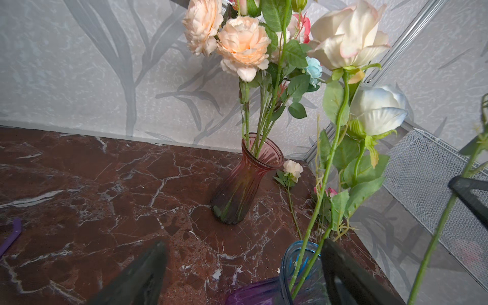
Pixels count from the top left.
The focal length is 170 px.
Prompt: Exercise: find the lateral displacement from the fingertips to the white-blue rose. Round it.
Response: Right 15 centimetres.

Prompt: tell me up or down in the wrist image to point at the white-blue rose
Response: Up.

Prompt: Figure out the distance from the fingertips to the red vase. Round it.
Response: About 28 centimetres.

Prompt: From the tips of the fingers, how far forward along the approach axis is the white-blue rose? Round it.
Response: About 13 centimetres.

